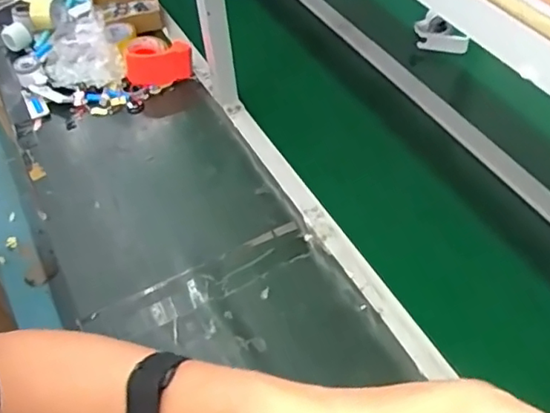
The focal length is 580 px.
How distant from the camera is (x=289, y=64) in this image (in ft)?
5.288

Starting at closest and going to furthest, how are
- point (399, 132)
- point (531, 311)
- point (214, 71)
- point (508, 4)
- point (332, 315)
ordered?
point (508, 4) → point (332, 315) → point (531, 311) → point (214, 71) → point (399, 132)

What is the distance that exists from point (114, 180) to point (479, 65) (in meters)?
0.824

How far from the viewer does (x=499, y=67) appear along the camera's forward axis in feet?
4.143

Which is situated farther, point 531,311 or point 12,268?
point 12,268

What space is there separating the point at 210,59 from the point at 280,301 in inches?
21.14

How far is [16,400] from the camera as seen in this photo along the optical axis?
0.366m

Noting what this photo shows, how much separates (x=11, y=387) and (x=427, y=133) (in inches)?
45.50

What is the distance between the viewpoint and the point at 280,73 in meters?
1.622

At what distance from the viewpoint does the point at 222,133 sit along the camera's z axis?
3.900ft

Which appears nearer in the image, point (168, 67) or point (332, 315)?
point (332, 315)

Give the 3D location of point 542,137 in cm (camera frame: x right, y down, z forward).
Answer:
(55.9, -14.5, 123.9)

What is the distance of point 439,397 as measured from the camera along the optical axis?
0.944 feet

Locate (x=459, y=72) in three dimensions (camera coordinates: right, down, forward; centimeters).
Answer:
(41.4, -30.3, 131.8)

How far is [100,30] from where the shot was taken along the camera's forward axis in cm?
125.3

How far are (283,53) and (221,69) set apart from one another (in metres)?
0.473

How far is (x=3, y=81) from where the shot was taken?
1.358 meters

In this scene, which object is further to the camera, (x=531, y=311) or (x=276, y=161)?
(x=276, y=161)

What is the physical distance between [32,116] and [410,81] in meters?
0.867

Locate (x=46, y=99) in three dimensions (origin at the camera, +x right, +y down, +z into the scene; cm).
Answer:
(-51.1, -23.9, 127.3)

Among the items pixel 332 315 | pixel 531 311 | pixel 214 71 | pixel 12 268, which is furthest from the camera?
pixel 12 268

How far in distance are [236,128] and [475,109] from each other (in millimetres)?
563

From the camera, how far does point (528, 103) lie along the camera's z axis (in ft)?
4.117
